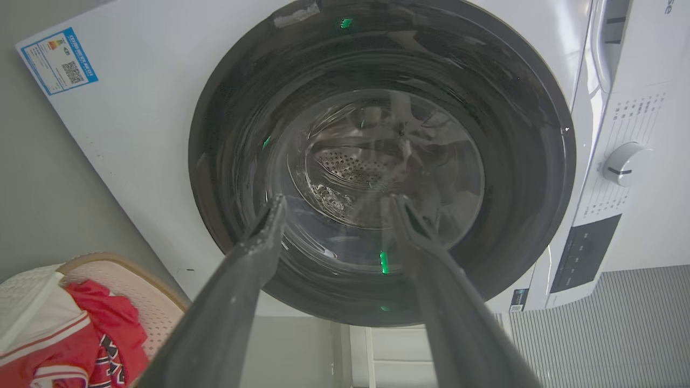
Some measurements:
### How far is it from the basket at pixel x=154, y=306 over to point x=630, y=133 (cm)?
76.0

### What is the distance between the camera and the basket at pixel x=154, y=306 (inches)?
17.4

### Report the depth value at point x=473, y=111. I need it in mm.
296

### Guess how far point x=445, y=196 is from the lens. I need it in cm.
40.2

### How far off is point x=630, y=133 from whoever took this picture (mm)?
323

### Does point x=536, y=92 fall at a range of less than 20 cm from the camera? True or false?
false

